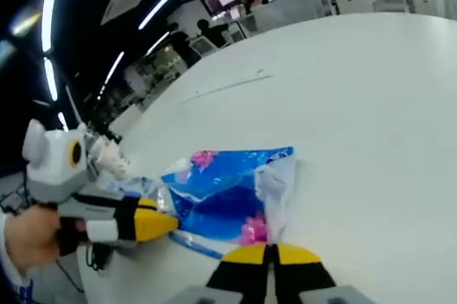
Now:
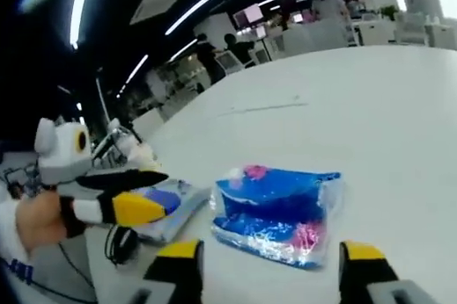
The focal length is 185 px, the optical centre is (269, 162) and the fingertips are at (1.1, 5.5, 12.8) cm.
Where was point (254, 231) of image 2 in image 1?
[203, 228]
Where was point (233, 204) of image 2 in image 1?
[181, 199]
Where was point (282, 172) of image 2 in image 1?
[231, 154]
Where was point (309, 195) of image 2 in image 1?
[244, 186]
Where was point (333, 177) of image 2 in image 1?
[285, 152]
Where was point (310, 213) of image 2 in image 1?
[257, 203]
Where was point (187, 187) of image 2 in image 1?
[148, 184]
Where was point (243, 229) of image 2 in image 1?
[194, 227]
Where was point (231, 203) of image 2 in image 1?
[178, 198]
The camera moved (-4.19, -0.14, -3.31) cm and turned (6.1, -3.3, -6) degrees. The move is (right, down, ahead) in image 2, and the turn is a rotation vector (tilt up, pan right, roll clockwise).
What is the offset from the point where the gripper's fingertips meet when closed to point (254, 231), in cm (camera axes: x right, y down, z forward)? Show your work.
In image 1: (203, 228)
Lens distortion: too large to triangulate
Depth ≈ 18.3 cm
Right of the camera ≈ -1.6 cm
Down from the camera ≈ 7.2 cm
From the fingertips = (right, down, depth) - fingertips = (-1.6, 7.2, 18.3) - (1.1, 5.5, 12.8) = (-2.7, 1.7, 5.5) cm
Would closing now pinch that exact spot? no
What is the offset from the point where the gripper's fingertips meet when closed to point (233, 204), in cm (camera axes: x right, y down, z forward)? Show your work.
In image 1: (181, 199)
Lens distortion: too large to triangulate
Depth ≈ 20.3 cm
Right of the camera = (x - centre x) · depth / focal length = (233 - 269) · 20.3 / 185 = -4.0 cm
Down from the camera = (y - centre y) · depth / focal length = (204 - 162) · 20.3 / 185 = 4.6 cm
From the fingertips = (right, down, depth) - fingertips = (-4.0, 4.6, 20.3) - (1.1, 5.5, 12.8) = (-5.1, -0.9, 7.5) cm
Would closing now pinch that exact spot? no
